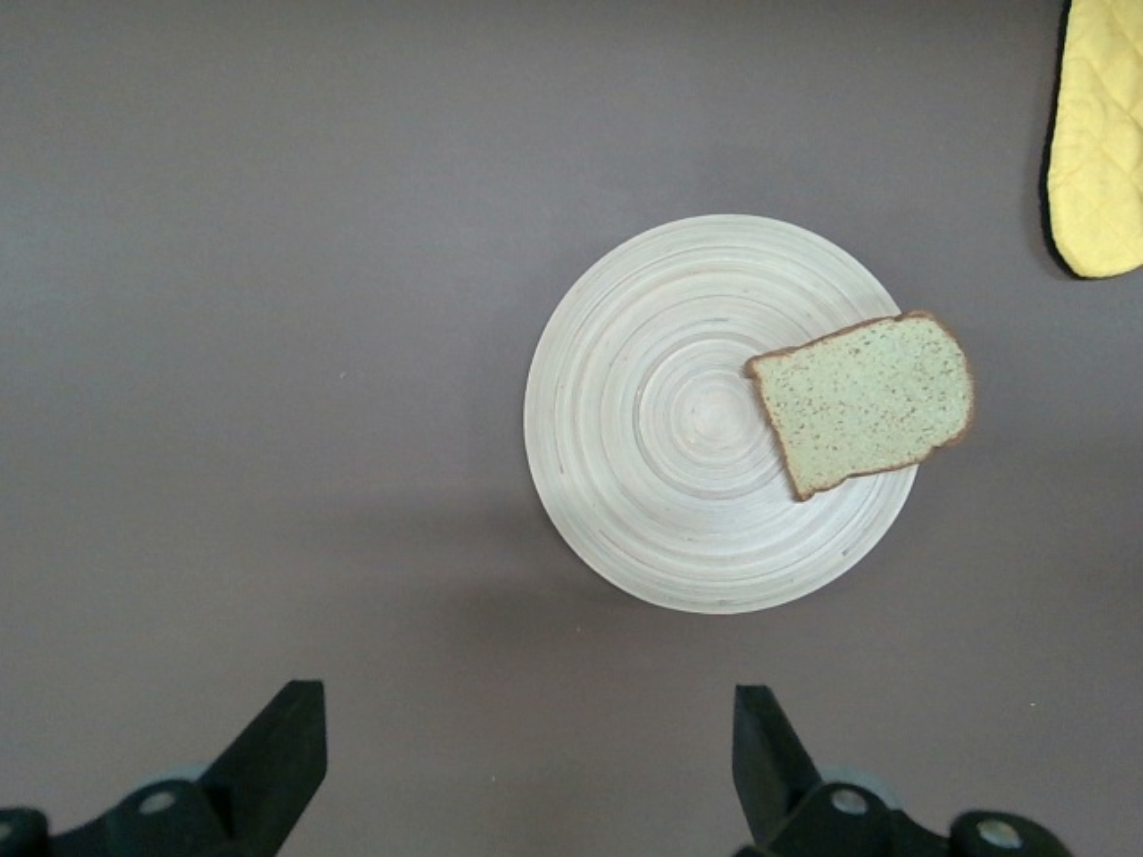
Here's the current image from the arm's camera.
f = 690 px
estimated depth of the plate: 545 millimeters
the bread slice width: 138 millimeters
